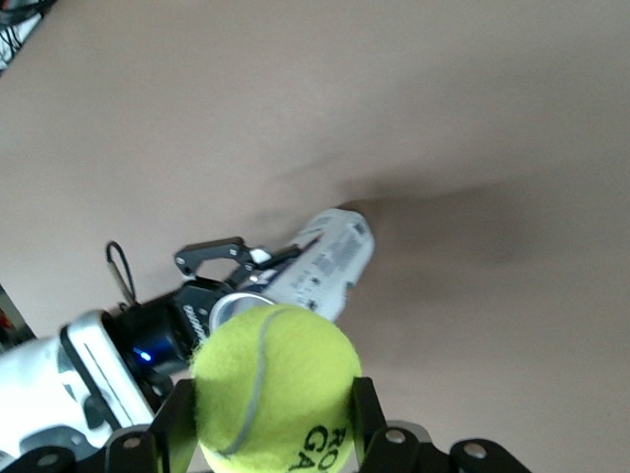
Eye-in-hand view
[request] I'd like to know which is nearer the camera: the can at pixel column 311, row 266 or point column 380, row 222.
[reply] The can at pixel column 311, row 266, by the look of it.
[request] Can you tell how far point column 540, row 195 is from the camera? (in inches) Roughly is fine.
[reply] The depth is 14 inches.
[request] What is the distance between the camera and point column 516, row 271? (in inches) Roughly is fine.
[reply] Point column 516, row 271 sits about 16 inches away.
